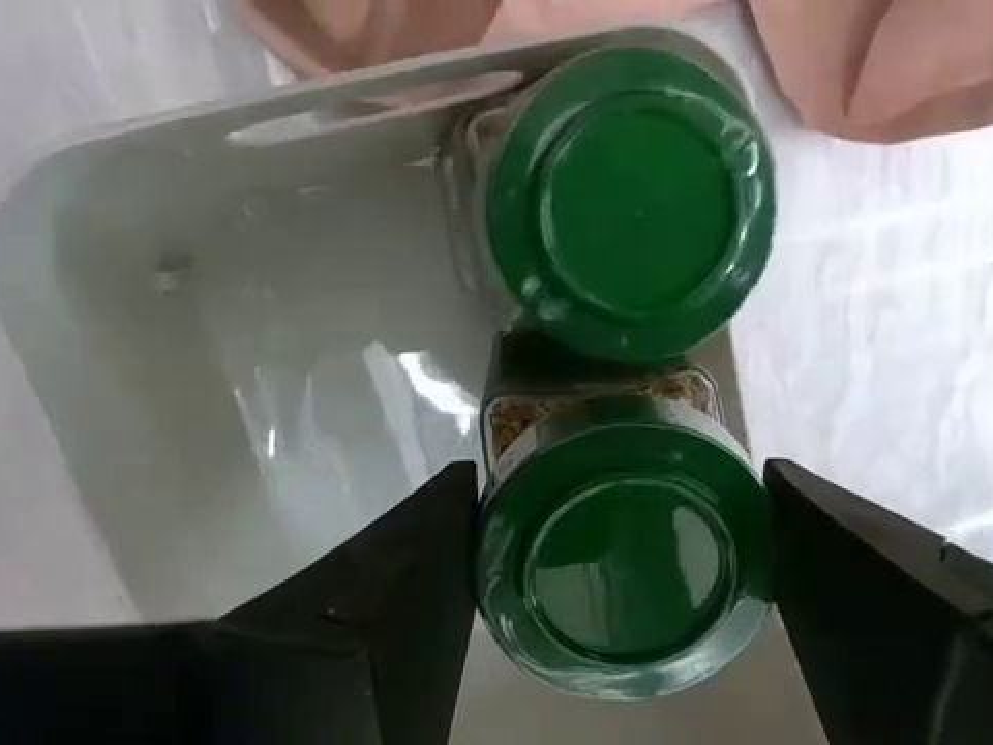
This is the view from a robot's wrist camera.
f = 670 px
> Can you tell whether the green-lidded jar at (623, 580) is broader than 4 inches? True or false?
false
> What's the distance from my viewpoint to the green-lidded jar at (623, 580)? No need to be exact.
4 inches
